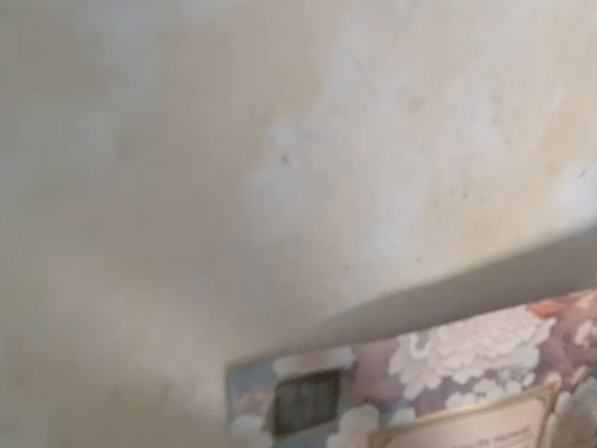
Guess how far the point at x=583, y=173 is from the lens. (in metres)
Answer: Around 0.097 m
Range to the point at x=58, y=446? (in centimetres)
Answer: Around 6.2 cm
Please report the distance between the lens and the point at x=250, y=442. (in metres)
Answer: Around 0.076 m
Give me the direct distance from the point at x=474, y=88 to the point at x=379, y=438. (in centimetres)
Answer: Around 5.1 cm
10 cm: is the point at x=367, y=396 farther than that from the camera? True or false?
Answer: False
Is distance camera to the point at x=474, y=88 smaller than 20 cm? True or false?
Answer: True
